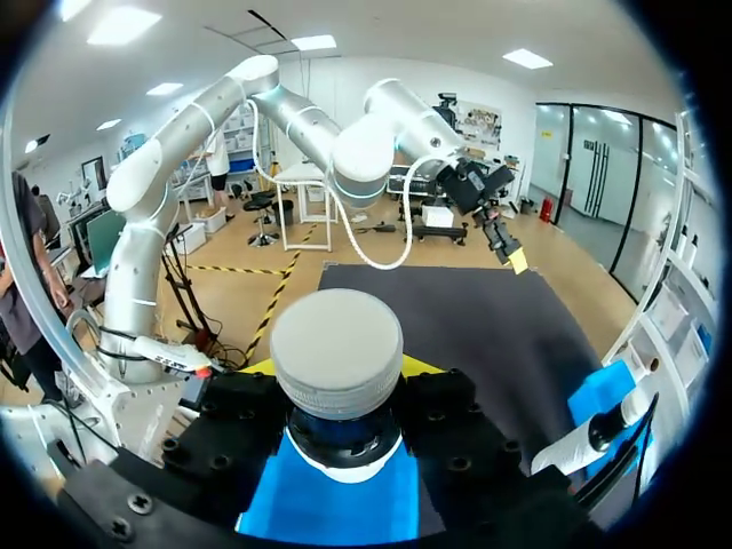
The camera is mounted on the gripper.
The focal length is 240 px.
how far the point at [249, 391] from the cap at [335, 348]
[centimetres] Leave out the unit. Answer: 3.9
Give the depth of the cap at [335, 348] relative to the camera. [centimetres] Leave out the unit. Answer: 6.7
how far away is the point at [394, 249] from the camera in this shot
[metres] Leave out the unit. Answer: 2.358
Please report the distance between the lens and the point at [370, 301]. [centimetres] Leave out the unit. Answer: 8.1
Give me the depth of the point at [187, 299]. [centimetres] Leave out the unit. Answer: 158.2
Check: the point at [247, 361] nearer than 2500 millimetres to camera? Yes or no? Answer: Yes
